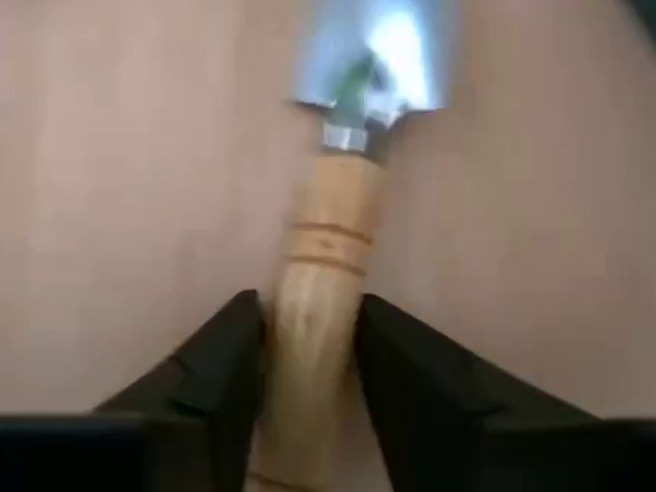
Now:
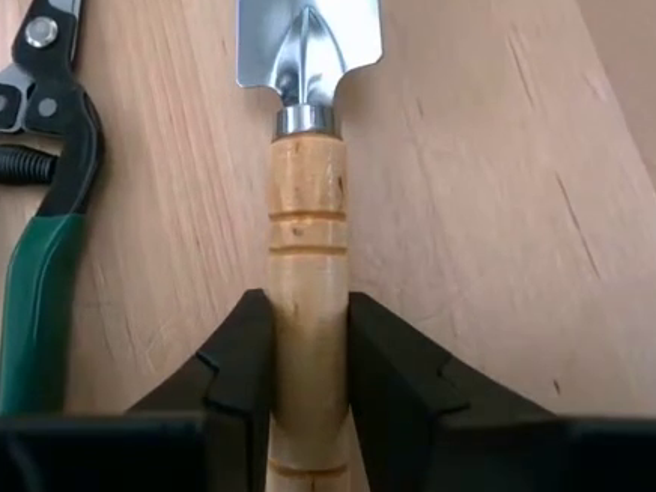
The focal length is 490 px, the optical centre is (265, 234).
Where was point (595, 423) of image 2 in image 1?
on the gripper
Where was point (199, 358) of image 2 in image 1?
on the gripper
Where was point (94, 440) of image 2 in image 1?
on the gripper
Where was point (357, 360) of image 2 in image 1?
on the gripper
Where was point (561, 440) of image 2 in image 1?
on the gripper
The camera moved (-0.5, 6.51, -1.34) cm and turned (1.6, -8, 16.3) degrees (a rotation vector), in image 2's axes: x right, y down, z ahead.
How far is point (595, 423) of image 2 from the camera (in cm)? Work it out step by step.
Same point in image 1: it moves with the camera, so can't triangulate
Depth by eye ≈ 3.7 cm
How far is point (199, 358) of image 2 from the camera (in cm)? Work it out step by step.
Same point in image 1: it moves with the camera, so can't triangulate
Depth by eye ≈ 7.3 cm
